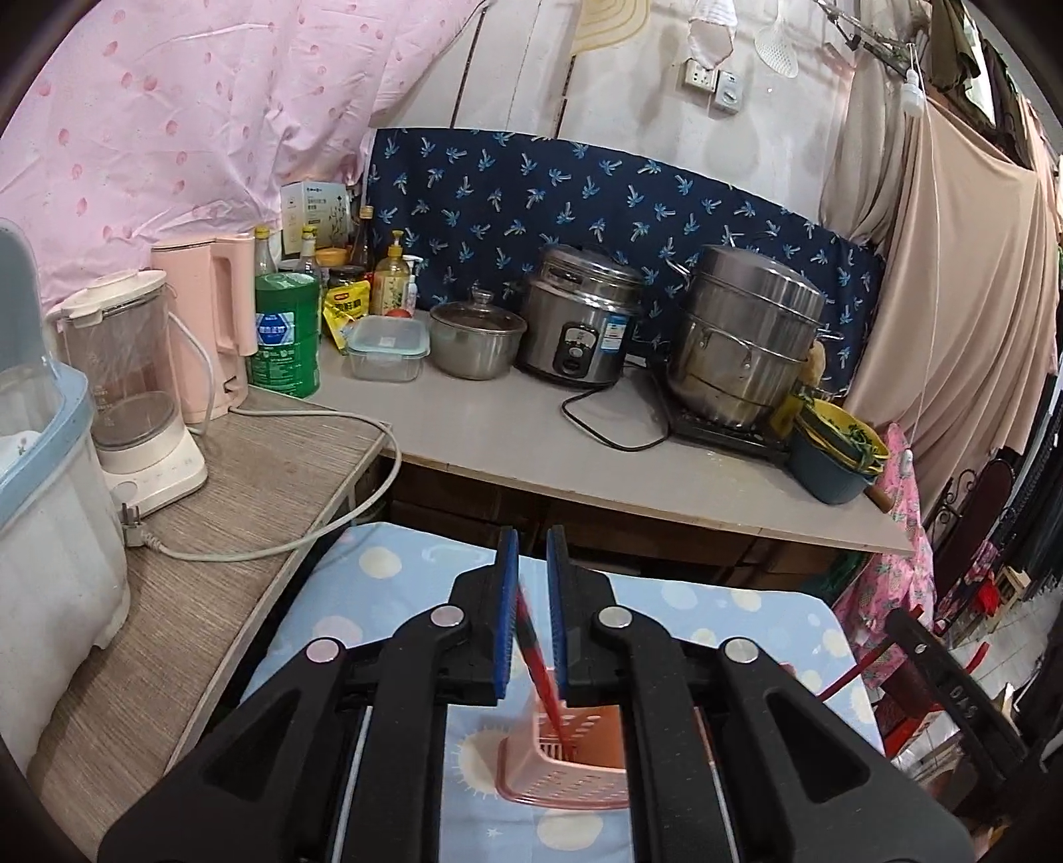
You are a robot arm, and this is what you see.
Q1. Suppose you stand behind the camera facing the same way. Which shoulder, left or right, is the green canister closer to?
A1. Left.

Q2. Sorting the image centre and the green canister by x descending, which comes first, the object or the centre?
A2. The centre.

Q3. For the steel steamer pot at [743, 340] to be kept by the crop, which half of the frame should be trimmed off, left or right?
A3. Left.

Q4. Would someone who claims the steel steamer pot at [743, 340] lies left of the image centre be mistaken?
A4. Yes.

